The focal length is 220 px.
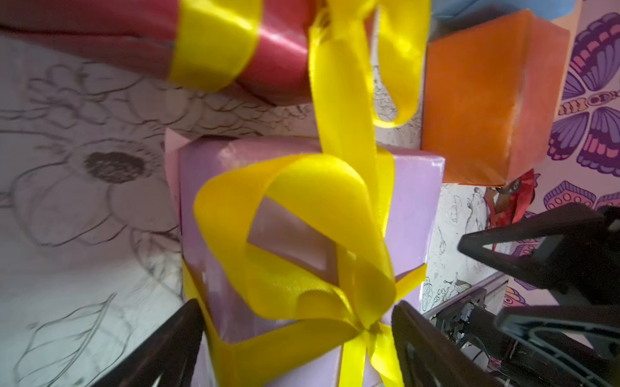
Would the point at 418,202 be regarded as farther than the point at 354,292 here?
Yes

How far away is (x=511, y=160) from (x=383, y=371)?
0.650ft

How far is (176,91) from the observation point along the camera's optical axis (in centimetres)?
11.6

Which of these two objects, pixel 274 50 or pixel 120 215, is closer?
pixel 274 50

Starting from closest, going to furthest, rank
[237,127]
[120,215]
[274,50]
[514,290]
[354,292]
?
[274,50] < [354,292] < [120,215] < [237,127] < [514,290]

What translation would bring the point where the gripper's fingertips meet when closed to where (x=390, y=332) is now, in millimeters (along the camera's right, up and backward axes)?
(44, -13, -8)

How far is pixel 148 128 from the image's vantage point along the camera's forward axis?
0.368ft

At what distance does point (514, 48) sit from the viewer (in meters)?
0.173

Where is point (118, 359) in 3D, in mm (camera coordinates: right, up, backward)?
(-102, -90, -122)

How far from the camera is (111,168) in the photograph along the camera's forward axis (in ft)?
0.351

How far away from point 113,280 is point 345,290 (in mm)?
120

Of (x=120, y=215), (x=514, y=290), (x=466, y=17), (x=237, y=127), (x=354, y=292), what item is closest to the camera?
(x=354, y=292)

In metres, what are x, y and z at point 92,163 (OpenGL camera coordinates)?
(-0.098, 0.012, -0.103)

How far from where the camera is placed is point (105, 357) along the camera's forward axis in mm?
119

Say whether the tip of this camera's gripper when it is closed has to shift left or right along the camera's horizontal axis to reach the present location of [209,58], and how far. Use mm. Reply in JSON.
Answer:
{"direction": "left", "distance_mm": 27}

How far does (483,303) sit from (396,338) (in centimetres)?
53.1

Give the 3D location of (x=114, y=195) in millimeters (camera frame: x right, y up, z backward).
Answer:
(-93, -3, -109)

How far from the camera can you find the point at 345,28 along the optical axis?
0.067m

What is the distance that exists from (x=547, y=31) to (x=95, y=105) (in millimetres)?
320

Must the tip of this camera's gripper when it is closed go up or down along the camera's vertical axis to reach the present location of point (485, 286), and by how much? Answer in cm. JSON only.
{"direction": "down", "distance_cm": 14.3}

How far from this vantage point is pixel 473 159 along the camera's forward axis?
20.8 centimetres

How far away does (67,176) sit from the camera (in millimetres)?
99

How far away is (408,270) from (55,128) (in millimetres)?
191

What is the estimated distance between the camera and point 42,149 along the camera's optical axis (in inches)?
3.69

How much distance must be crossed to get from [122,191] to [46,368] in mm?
89

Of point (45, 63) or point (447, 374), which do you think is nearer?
point (447, 374)

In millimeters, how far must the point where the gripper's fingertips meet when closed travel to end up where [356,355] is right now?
38
